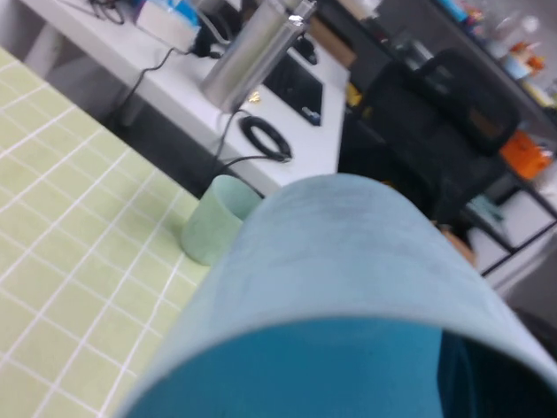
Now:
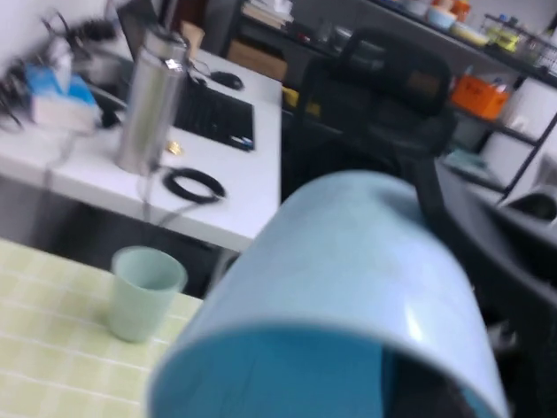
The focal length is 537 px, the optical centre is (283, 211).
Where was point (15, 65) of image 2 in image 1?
out of view
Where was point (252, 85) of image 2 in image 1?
[325, 65]
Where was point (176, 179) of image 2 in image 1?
[253, 128]
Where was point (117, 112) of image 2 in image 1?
[212, 44]
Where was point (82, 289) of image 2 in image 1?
[160, 196]
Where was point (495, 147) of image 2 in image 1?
[517, 205]
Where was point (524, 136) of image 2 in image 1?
[549, 205]
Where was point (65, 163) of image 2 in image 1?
[157, 73]
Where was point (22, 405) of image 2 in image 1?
[97, 281]
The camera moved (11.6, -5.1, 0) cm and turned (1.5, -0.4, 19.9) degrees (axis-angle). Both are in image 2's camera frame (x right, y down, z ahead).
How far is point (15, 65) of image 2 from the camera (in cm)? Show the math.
In image 1: out of view, so can't triangulate
Depth ≈ 116.6 cm
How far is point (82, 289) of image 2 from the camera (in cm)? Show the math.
In image 1: (160, 196)
Lens distortion: small
Corrected for the turn = (160, 196) rotated by (-1.5, 0.4, -19.9) degrees = (168, 252)
Shift in x = 168 - 82 = 86 px
Pixels from centre = 168 - 283 = -115 px
Depth = (focal length · move right - pixels from centre · move ahead) / shift = (537 · 11.6 - (-115) · 0) / 86 = (6229.2 - 0) / 86 = 6229.2 / 86 = 72.4 cm
